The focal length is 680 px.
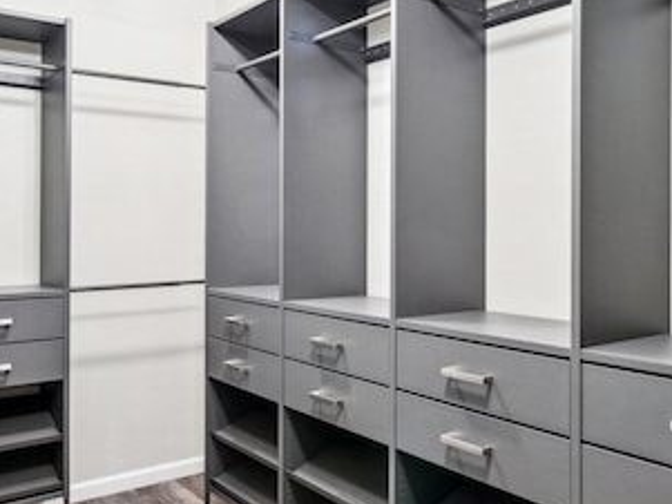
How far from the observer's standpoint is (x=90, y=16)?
307cm

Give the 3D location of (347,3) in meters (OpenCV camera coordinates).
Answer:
(0.04, -0.94, 2.53)

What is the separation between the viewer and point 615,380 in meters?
1.45

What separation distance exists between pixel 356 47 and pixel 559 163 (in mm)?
929

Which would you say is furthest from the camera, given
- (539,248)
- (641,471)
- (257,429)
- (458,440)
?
(257,429)

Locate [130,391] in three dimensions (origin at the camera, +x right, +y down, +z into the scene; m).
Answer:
(-0.99, 0.66, 3.23)

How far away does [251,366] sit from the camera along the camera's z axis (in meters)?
2.54

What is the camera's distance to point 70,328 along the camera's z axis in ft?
9.50

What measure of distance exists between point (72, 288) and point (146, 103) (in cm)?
96

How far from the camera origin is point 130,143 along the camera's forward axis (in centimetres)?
317

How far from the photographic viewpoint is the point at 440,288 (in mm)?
2058

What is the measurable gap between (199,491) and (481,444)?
1.92 metres

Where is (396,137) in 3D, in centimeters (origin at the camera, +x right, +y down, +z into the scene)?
(16, -32, 191)

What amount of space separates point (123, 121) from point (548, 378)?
234 cm

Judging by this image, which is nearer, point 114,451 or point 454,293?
point 454,293

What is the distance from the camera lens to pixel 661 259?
175 centimetres

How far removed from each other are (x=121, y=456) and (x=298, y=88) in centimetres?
197

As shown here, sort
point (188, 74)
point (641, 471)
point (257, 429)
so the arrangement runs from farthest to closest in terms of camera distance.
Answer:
point (188, 74) → point (257, 429) → point (641, 471)

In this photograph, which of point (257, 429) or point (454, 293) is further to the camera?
point (257, 429)

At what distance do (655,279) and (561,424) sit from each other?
46 cm

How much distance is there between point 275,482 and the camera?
8.84ft

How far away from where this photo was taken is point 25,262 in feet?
9.55

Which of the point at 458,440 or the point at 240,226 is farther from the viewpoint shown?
the point at 240,226
